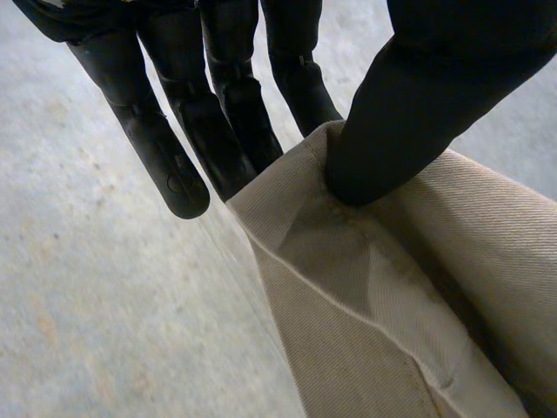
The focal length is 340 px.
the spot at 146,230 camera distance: 72 centimetres.
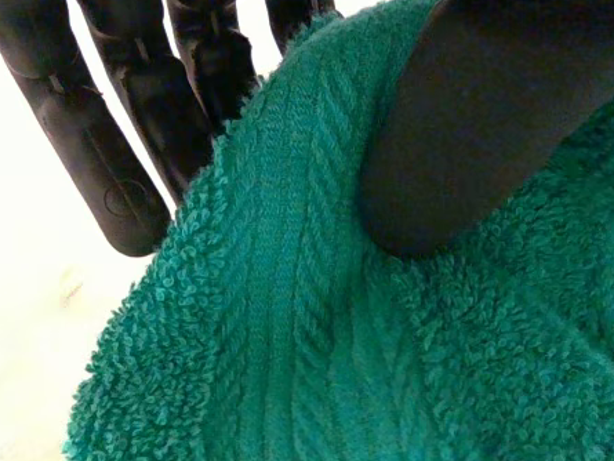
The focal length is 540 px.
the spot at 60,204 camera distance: 52 centimetres.
